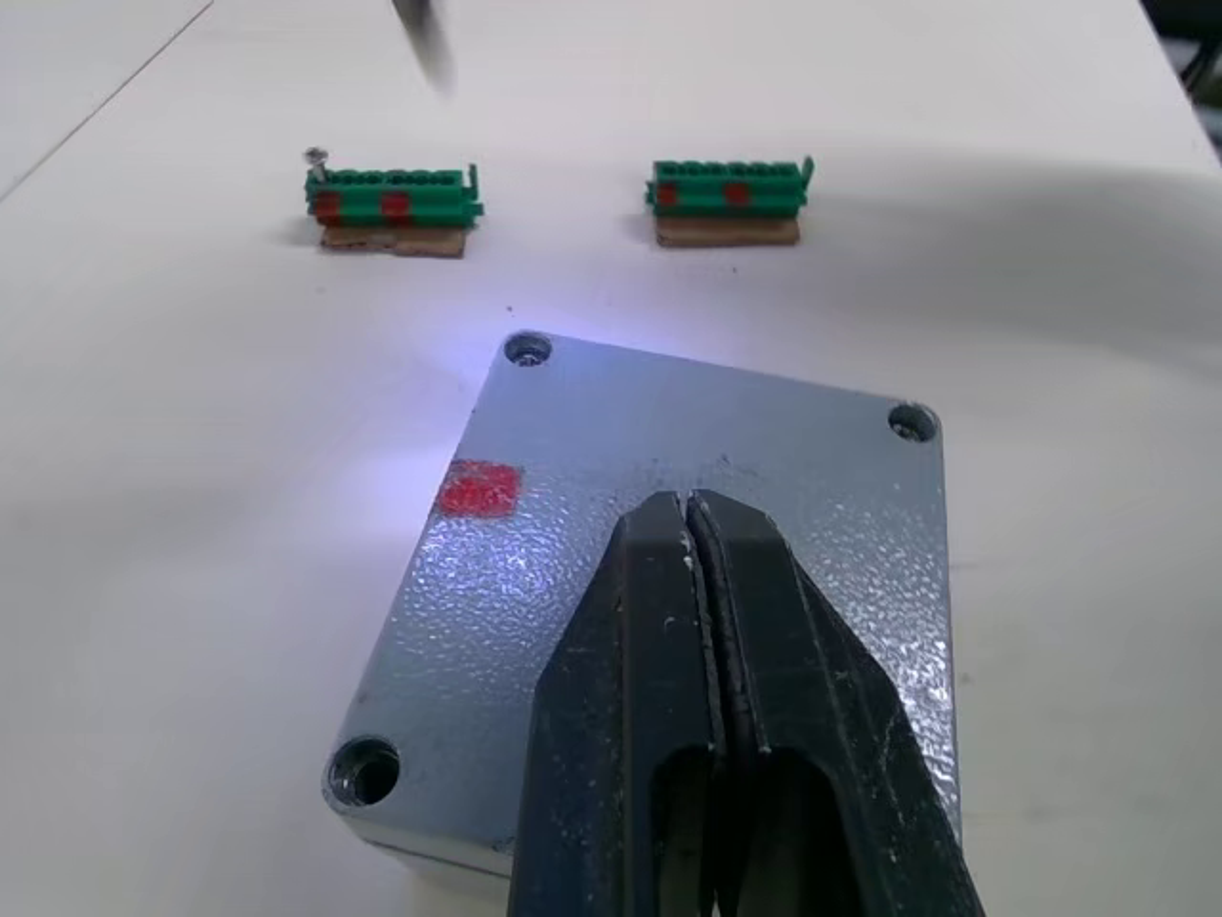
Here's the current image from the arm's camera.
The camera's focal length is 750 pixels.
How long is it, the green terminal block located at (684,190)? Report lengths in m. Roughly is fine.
0.05m.
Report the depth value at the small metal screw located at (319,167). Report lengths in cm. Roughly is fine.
20cm.
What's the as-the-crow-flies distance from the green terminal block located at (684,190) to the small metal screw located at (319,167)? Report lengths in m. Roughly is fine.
0.10m.
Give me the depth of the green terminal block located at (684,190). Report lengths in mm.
210mm.
